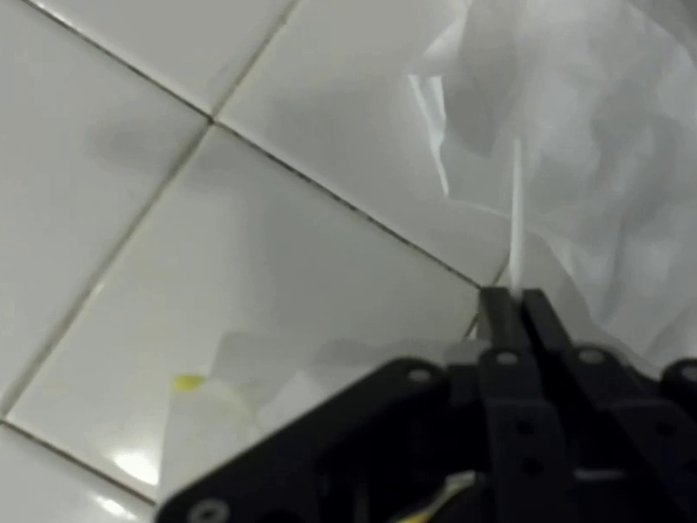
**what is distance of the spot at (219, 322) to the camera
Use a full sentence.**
The spot at (219, 322) appears at a camera distance of 20.4 cm.

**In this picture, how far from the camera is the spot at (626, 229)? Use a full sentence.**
The camera depth at the spot at (626, 229) is 21.5 cm.

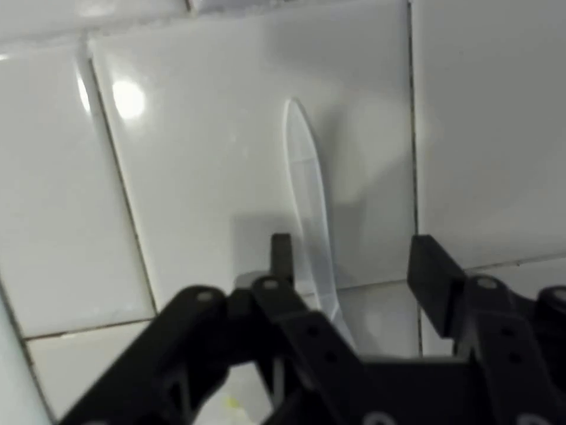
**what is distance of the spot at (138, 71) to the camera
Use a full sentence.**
The spot at (138, 71) appears at a camera distance of 14.8 cm.

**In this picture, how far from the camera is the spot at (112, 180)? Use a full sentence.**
The camera depth at the spot at (112, 180) is 15.9 cm.

